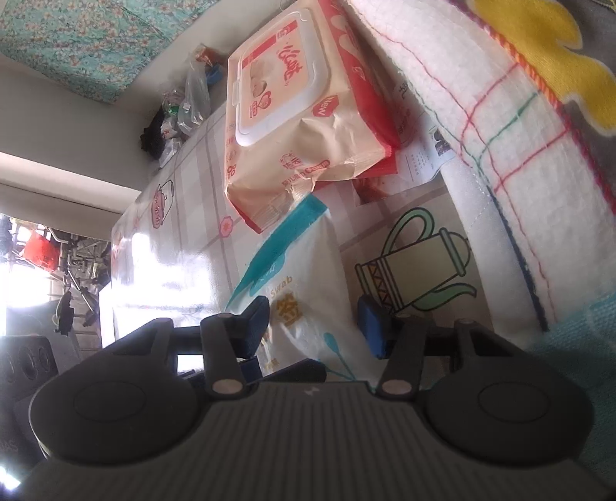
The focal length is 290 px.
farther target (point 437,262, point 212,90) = point 212,90
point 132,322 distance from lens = 34.9cm
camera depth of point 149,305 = 31.7cm
